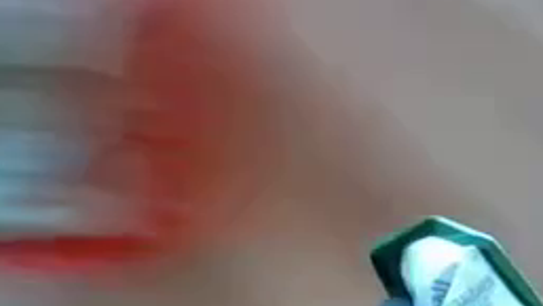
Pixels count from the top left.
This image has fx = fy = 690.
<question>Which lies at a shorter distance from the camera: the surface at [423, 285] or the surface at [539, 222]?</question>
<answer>The surface at [423, 285] is nearer.</answer>
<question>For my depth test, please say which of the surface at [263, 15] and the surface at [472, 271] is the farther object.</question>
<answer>That would be the surface at [263, 15].</answer>
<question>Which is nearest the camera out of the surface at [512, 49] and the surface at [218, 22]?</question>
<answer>I'd say the surface at [512, 49].</answer>
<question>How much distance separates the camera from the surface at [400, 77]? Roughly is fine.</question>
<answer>Looks like 7 in.</answer>
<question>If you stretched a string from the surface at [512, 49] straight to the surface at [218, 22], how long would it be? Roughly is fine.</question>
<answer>roughly 3 in</answer>
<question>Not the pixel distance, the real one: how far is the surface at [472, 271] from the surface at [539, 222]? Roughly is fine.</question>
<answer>That's roughly 2 in.</answer>
